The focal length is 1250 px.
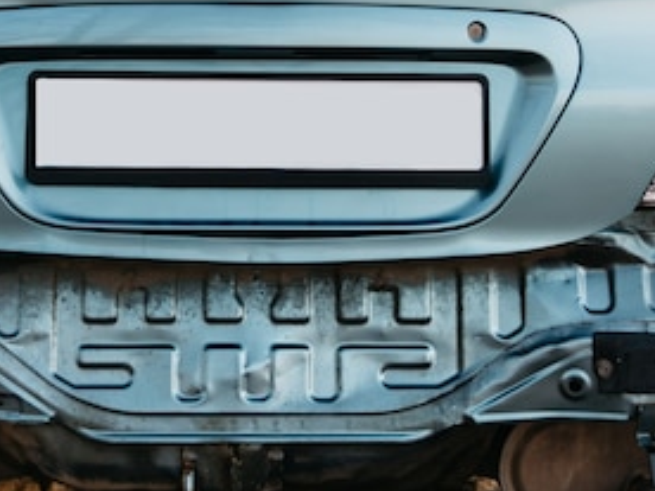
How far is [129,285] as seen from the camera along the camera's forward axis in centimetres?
186

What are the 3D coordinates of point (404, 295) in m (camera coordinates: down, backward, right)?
(0.07, -1.87, 0.11)

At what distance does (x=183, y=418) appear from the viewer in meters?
1.85

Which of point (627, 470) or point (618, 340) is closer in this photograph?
point (618, 340)

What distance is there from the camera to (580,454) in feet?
7.04

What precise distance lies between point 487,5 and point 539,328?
1.57 feet

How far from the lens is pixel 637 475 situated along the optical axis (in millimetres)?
2146

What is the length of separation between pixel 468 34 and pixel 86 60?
56 centimetres

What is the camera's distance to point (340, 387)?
73.1 inches

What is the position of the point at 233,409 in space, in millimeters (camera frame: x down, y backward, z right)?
(237, -1836, -137)

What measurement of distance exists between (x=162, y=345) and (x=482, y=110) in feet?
1.92

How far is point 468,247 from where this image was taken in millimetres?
1843

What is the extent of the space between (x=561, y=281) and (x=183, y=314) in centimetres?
56

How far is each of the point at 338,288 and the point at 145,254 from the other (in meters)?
0.29

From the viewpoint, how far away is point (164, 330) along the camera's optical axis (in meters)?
1.85

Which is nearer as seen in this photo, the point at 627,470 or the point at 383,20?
the point at 383,20

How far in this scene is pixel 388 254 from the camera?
1.84 metres

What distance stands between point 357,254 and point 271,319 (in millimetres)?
159

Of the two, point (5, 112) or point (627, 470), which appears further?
point (627, 470)

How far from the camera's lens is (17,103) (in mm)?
1815

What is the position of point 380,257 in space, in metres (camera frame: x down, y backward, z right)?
(0.02, -1.83, 0.08)
